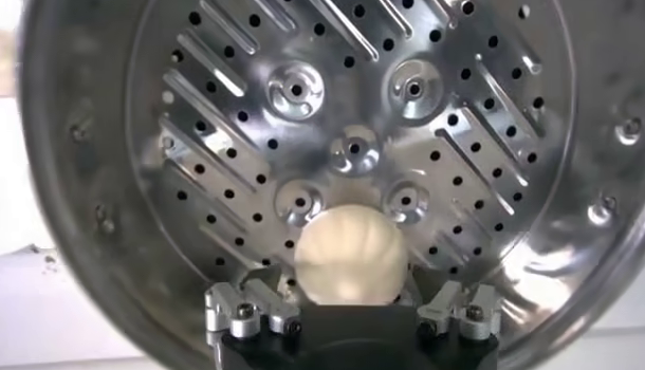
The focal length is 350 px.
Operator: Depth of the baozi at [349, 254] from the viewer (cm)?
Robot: Roughly 23.4 centimeters
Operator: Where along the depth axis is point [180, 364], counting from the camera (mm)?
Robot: Roughly 228 millimeters
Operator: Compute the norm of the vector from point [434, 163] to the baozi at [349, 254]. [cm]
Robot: Roughly 8.4 centimeters
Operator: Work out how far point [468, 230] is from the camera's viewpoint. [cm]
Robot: Roughly 25.6 centimeters
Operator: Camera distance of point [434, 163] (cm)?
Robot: Roughly 23.3 centimeters
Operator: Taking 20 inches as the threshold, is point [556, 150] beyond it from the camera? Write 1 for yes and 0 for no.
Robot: 0
